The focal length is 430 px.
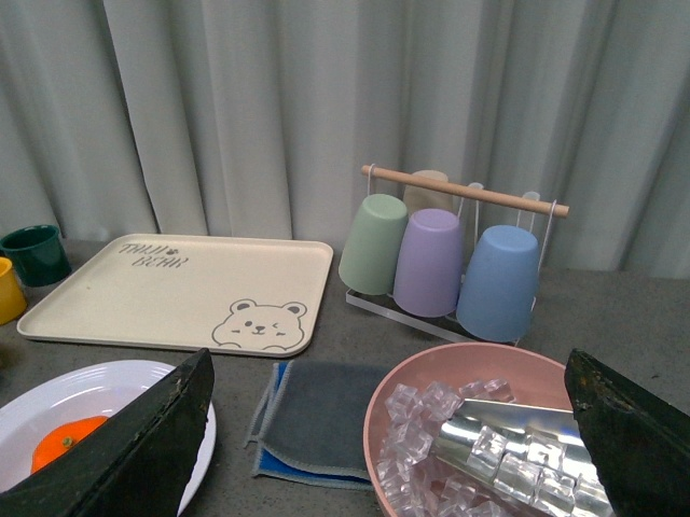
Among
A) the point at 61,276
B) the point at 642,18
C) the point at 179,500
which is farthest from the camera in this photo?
the point at 61,276

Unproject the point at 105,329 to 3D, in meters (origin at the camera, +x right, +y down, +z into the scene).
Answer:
(-0.312, 0.085, 0.554)

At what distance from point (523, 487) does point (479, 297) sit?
19.7cm

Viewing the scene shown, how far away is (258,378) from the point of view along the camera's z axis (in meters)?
0.48

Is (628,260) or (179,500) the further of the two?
(628,260)

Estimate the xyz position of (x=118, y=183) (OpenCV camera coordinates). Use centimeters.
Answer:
(-36.9, -13.0, 69.2)

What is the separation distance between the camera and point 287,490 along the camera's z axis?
365 millimetres

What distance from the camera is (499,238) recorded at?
0.42 meters

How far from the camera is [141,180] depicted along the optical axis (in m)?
0.69

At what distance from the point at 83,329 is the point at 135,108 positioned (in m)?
0.31

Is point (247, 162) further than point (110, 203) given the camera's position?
No

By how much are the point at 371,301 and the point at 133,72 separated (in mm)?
445

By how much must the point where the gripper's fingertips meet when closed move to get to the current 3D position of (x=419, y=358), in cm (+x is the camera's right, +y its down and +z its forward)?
(5.5, 5.8, 26.5)

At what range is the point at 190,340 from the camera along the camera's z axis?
1.743 feet

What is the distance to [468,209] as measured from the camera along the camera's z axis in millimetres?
552

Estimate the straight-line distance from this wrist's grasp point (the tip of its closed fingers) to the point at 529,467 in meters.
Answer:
0.25

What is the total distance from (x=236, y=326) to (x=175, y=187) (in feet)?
0.89

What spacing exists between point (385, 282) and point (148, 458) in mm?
452

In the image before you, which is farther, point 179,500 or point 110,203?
point 110,203

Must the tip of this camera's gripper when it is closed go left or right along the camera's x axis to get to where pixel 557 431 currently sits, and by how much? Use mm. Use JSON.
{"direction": "right", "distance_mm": 34}

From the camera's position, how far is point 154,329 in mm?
552

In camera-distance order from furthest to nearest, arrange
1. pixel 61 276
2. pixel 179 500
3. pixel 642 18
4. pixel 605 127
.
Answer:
pixel 61 276 > pixel 605 127 > pixel 642 18 > pixel 179 500

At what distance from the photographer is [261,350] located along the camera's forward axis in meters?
0.51

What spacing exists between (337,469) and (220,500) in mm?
102

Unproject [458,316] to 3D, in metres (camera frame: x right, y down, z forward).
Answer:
(0.126, 0.058, 0.477)

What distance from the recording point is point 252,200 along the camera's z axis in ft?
2.25

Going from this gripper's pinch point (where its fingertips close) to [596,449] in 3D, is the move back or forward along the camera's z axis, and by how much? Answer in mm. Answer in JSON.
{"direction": "back", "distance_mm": 24}
